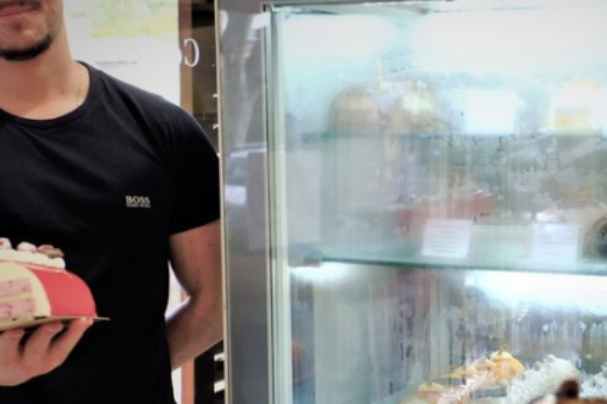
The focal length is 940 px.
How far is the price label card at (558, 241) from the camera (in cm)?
145.7
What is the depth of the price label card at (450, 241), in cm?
157.3
